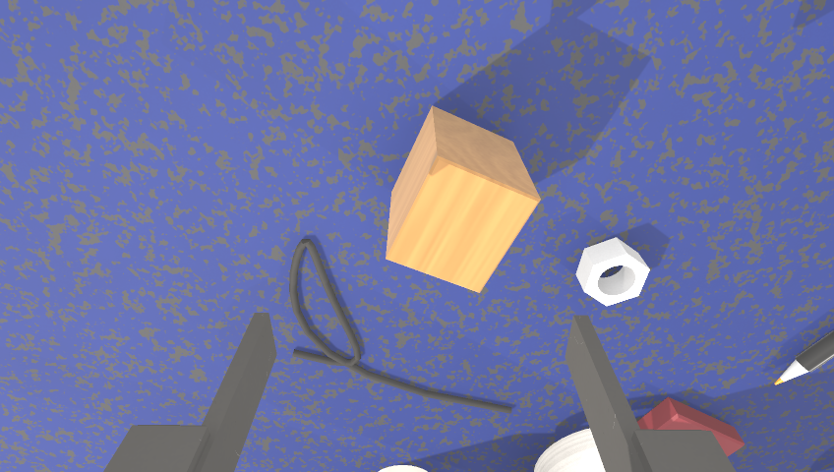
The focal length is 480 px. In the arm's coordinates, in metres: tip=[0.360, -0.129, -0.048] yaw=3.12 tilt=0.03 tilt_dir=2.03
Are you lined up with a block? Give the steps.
Block: at (458, 202)
Where the gripper would land: (419, 237)
Offset right in the picture ≈ 0.013 m
Offset up in the picture ≈ 0.013 m
Picture right, in the arm's axes = (cos(yaw), sin(yaw)) = (cos(3.12), sin(3.12)) = (-1.000, 0.022)
Picture up, in the arm's axes = (-sin(yaw), cos(yaw)) = (-0.022, -1.000)
Move = offset right × picture right + offset up × picture up = 0.013 × (-1.000, 0.022) + 0.013 × (-0.022, -1.000) = (-0.013, -0.013) m
Target = tip + move = (0.360, -0.129) + (-0.013, -0.013) = (0.347, -0.142) m
Distance to move = √((-0.013)² + (-0.013)²) = 0.018 m
Lined up (within 0.02 m)? 0.018 < 0.02, so yes
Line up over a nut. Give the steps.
Nut: at (617, 282)
Where the gripper would land: (419, 237)
Offset right in the picture ≈ 0.094 m
Offset up in the picture ≈ -0.053 m
Picture right, in the arm's axes = (cos(yaw), sin(yaw)) = (cos(3.12), sin(3.12)) = (-1.000, 0.022)
Picture up, in the arm's axes = (-sin(yaw), cos(yaw)) = (-0.022, -1.000)
Move = offset right × picture right + offset up × picture up = 0.094 × (-1.000, 0.022) + (-0.053) × (-0.022, -1.000) = (-0.093, 0.055) m
Target = tip + move = (0.360, -0.129) + (-0.093, 0.055) = (0.267, -0.074) m
Distance to move = √((-0.093)² + 0.055²) = 0.108 m
Lined up to begin with (within 0.02 m)? 0.108 ≥ 0.02, so no
